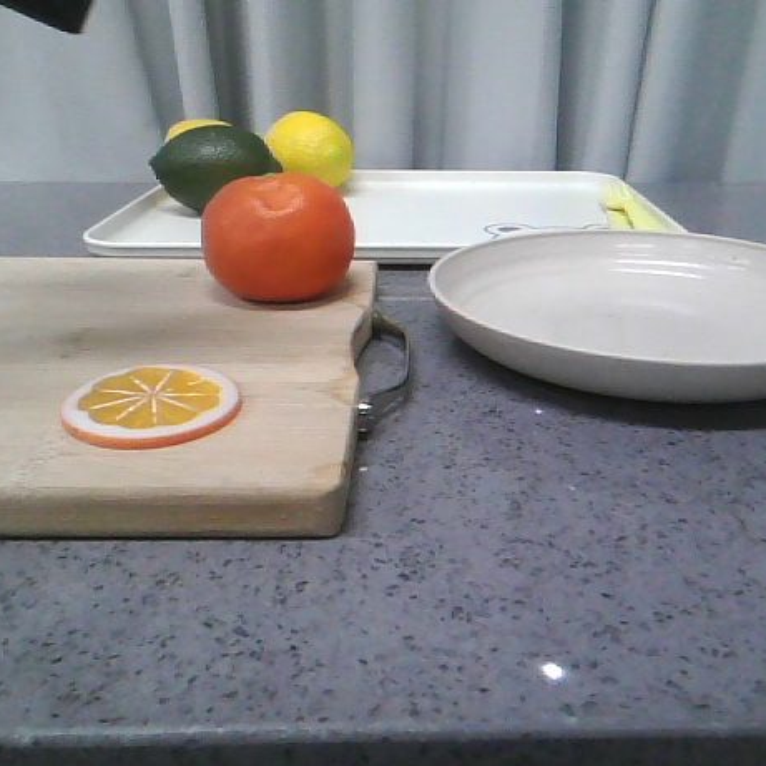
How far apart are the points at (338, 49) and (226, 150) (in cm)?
29.7
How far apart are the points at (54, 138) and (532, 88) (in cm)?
43.3
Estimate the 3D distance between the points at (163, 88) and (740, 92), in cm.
56.2
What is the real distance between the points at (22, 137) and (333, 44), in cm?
30.8
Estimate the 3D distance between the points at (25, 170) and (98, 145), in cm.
8.1
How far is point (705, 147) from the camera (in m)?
0.80
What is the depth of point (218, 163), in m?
0.57
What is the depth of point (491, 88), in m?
0.74
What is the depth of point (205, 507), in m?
0.23
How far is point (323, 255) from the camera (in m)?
0.36
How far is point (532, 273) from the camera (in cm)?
44.8
